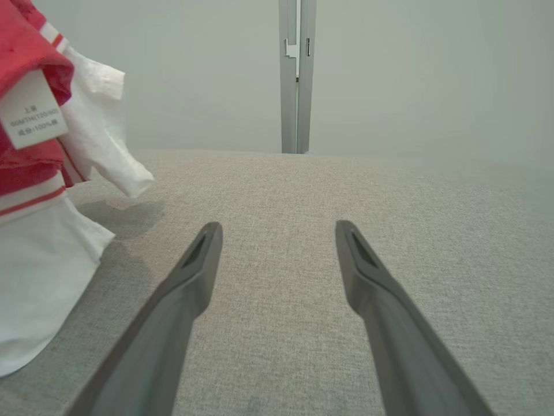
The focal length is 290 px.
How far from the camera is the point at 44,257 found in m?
0.18

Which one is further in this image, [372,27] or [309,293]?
[372,27]

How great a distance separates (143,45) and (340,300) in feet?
2.26

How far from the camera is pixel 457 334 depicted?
191 millimetres

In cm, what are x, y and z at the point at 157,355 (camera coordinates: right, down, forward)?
(-2.7, 3.3, 6.3)

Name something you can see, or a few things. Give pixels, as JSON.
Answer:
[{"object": "white label", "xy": [30, 116]}]

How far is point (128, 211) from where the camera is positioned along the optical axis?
299mm

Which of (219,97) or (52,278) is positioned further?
(219,97)

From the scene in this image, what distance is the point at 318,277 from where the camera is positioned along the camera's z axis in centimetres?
22.6

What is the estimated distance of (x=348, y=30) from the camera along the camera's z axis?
561 mm

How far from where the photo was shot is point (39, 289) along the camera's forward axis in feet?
0.58

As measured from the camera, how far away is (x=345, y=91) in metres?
0.63

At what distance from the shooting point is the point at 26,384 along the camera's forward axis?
0.17 meters

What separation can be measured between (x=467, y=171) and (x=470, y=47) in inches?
12.99

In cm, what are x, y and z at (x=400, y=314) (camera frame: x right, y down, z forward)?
(3.1, 2.7, 7.2)

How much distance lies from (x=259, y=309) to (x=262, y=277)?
2.9 centimetres

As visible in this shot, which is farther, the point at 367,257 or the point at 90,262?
the point at 90,262

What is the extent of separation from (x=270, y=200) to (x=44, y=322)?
217 millimetres
